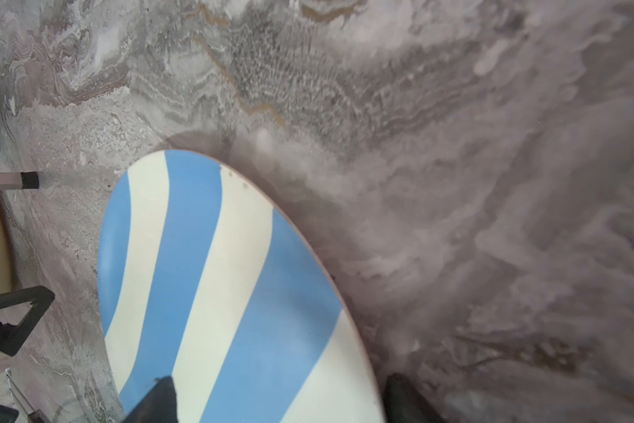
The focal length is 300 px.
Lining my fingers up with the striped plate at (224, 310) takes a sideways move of 2.4 cm left.
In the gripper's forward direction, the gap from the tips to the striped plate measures 3.9 cm.
